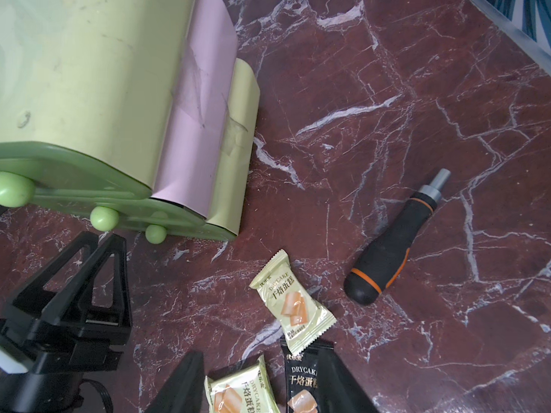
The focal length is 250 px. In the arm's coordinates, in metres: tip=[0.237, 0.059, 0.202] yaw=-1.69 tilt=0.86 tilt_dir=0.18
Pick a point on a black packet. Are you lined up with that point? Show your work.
Black packet: at (303, 395)
Where the gripper would land, going straight down: (316, 334)
Offset right in the image ≈ -0.017 m
Offset up in the image ≈ -0.051 m
Image right, in the arm's axes = (cos(yaw), sin(yaw)) = (cos(-1.69), sin(-1.69)) = (-0.119, -0.993)
Image up, in the arm's axes = (-sin(yaw), cos(yaw)) = (0.993, -0.119)
Move = offset right · image right + offset up · image up = -0.017 · (-0.119, -0.993) + (-0.051) · (0.993, -0.119) = (-0.049, 0.023) m
Goal = tip + move = (0.237, 0.059) + (-0.049, 0.023) = (0.188, 0.082) m
Distance to move = √((-0.049)² + 0.023²) = 0.054 m
Lined up (within 0.02 m)? 0.054 ≥ 0.02, so no
